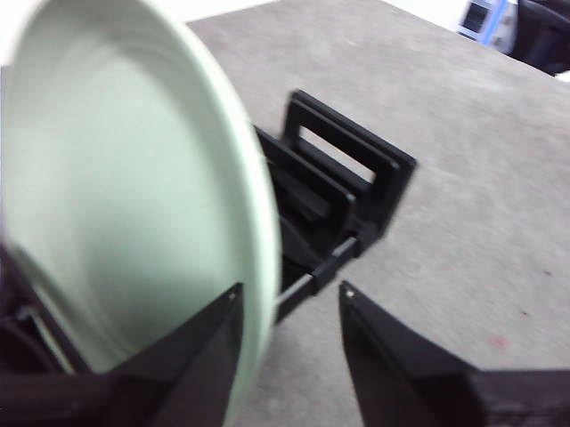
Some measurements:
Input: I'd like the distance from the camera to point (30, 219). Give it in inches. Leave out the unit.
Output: 8.5
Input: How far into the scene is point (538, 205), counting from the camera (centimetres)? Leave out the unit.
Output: 39.2
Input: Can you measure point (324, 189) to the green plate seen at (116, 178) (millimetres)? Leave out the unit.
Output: 133
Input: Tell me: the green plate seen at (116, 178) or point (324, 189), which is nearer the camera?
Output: green plate seen at (116, 178)
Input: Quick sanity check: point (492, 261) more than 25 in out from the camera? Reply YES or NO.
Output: NO
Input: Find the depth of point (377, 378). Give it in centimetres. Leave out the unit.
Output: 9.4
